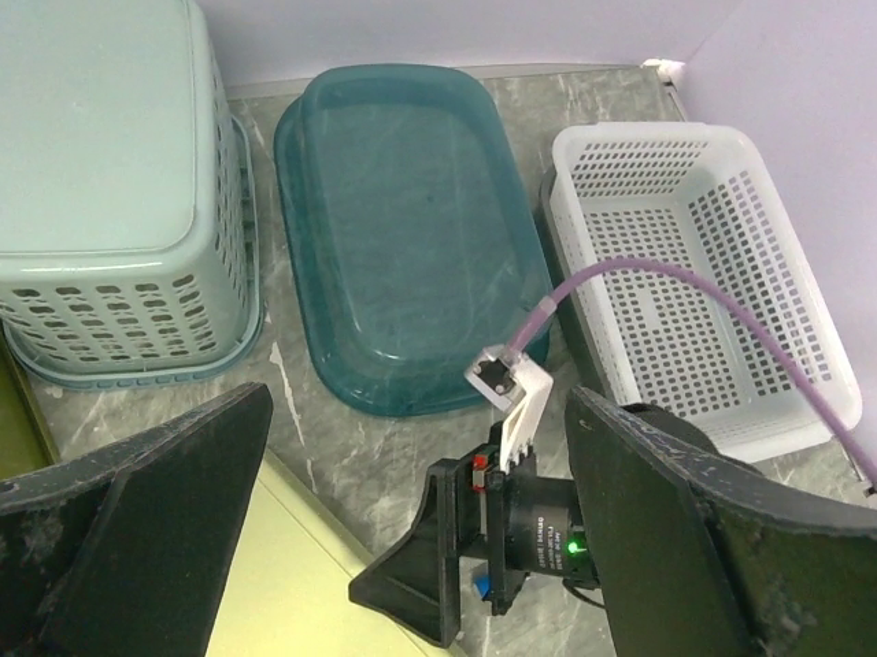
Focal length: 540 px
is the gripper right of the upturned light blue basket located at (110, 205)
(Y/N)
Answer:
Y
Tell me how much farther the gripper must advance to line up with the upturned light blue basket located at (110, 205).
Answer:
18.4 centimeters from the fingertips.
